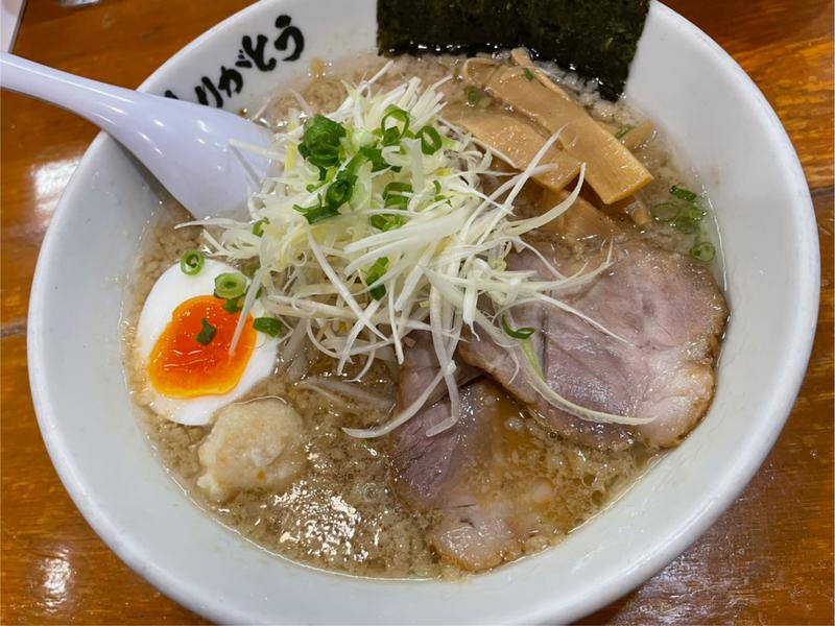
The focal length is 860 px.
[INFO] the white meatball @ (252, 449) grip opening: 1.3 inches.
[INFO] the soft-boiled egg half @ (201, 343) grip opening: 1.6 inches.
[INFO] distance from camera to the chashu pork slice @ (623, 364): 9.3 inches.
